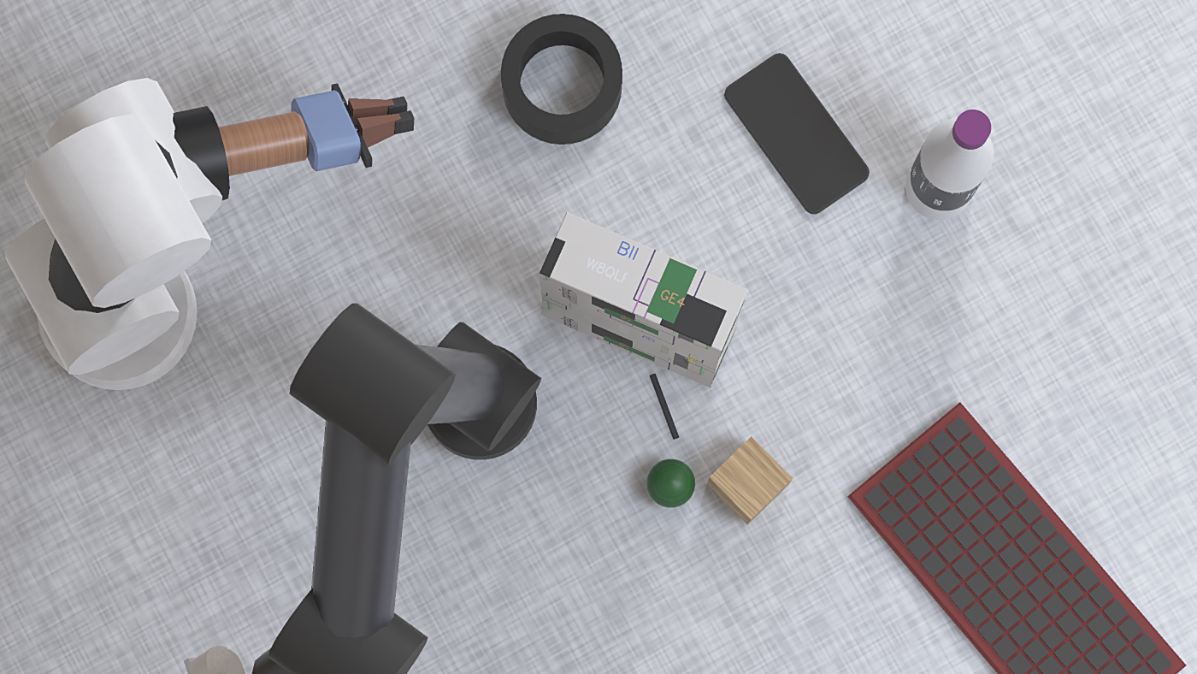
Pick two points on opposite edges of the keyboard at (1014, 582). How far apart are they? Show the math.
True size ≈ 13.1 cm
Edge pixels: (960, 629), (1072, 533)
Apparent size = √((1072 - 960)² + (629 - 533)²) = 148 px
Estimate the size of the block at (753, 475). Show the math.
True size ≈ 5.6 cm
Edge pixels: (727, 502), (772, 457)
Apparent size = √((772 - 727)² + (502 - 457)²) = 64 px
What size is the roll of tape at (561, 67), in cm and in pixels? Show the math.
True size ≈ 11.6 cm
Edge pixels: (561, 14), (561, 144)
Apparent size = 144 - 14 = 130 px
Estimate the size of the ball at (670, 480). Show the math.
True size ≈ 4.2 cm
Edge pixels: (670, 459), (670, 507)
Apparent size = 507 - 459 = 48 px
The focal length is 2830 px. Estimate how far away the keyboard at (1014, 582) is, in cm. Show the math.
Distance = focal length · true size / apparent size = 2830 · 13.1 / 148 = 250.5 cm
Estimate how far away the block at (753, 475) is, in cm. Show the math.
Distance = focal length · true size / apparent size = 2830 · 5.6 / 64 = 247.6 cm
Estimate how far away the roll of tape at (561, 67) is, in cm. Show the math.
Distance = focal length · true size / apparent size = 2830 · 11.6 / 130 = 252.5 cm
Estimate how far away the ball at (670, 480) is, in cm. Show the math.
Distance = focal length · true size / apparent size = 2830 · 4.2 / 48 = 247.6 cm
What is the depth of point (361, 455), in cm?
189.9
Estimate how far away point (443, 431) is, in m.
2.47
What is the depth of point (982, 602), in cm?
246.2
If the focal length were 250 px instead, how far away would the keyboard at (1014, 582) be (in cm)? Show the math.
Distance = focal length · true size / apparent size = 250 · 13.1 / 148 = 22.1 cm
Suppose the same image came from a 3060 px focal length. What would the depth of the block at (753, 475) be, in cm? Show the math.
Distance = focal length · true size / apparent size = 3060 · 5.6 / 64 = 267.8 cm
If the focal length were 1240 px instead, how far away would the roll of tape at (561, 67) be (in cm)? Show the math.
Distance = focal length · true size / apparent size = 1240 · 11.6 / 130 = 110.6 cm
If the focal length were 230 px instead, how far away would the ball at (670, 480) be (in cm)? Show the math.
Distance = focal length · true size / apparent size = 230 · 4.2 / 48 = 20.1 cm
